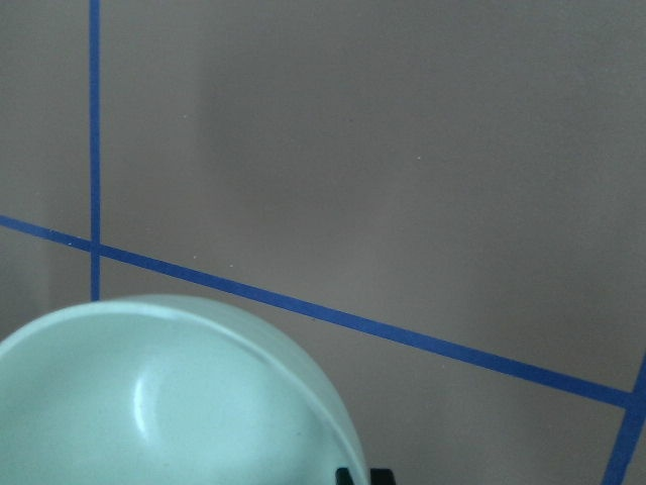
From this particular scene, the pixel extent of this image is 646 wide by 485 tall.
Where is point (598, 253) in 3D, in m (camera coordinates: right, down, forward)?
(0.147, 0.007, 0.249)

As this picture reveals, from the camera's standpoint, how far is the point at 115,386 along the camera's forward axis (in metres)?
0.185

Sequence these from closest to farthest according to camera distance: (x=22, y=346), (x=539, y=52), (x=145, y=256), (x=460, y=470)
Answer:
(x=22, y=346)
(x=539, y=52)
(x=460, y=470)
(x=145, y=256)

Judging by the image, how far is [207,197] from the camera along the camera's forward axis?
337 millimetres

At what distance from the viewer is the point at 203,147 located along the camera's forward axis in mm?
331

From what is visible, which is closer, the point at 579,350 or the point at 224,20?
the point at 579,350

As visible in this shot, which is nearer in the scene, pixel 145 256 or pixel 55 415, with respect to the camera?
pixel 55 415

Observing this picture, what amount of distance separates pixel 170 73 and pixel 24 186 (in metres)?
0.185

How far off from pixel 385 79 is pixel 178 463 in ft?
0.742

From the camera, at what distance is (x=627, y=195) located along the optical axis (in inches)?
9.41

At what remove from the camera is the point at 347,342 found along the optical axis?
0.314 m

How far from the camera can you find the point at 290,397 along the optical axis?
18.5cm

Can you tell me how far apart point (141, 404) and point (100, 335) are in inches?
1.38

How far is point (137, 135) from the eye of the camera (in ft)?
1.152

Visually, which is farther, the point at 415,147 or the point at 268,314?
the point at 268,314

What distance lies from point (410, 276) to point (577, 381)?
110mm

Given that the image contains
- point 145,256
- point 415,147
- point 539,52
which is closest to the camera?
point 539,52

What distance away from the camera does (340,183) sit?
0.972 ft

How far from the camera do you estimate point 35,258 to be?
41.7 centimetres

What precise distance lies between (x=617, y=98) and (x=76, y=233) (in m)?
0.396

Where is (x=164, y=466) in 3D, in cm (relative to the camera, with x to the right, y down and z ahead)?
(-6.5, 9.2, 19.1)

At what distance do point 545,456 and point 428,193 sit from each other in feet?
0.563

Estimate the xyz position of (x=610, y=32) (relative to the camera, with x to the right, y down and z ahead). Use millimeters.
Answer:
(142, -103, 230)
